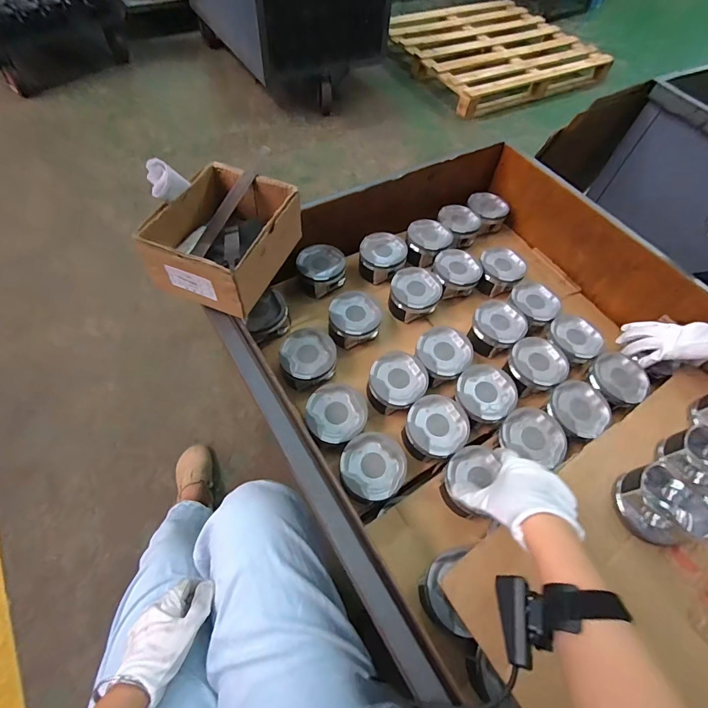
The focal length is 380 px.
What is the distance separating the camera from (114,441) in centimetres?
103.1

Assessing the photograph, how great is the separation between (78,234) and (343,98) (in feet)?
4.782

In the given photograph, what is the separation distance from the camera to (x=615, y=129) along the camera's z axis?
1.162m

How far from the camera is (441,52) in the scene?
2.311m

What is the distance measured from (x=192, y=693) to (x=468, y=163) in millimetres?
974

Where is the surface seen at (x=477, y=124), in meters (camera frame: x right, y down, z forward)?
(0.701, -1.308, 2.179)

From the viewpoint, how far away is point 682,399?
24.45 inches

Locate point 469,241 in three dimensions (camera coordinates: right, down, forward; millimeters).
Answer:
(250, -243, 829)

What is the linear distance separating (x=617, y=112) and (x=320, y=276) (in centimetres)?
104.4

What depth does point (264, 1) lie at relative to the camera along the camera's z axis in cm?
154.0

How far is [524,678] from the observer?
433 millimetres

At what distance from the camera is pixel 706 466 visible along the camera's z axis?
0.508 meters

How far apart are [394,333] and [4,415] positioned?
40.80 inches

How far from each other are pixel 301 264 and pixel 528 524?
55.2 cm

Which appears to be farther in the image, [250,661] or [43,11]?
[43,11]

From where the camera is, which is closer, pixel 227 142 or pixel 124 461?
pixel 124 461

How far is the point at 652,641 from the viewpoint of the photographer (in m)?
0.458

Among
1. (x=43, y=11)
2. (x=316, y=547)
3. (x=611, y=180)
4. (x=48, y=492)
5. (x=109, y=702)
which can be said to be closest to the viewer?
(x=109, y=702)

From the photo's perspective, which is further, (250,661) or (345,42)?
(345,42)

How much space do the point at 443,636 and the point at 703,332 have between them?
582 millimetres

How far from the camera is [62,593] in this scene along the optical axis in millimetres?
884

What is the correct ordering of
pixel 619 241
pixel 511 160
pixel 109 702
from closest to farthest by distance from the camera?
pixel 109 702 → pixel 619 241 → pixel 511 160

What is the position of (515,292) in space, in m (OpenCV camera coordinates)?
(0.304, -0.116, 0.720)
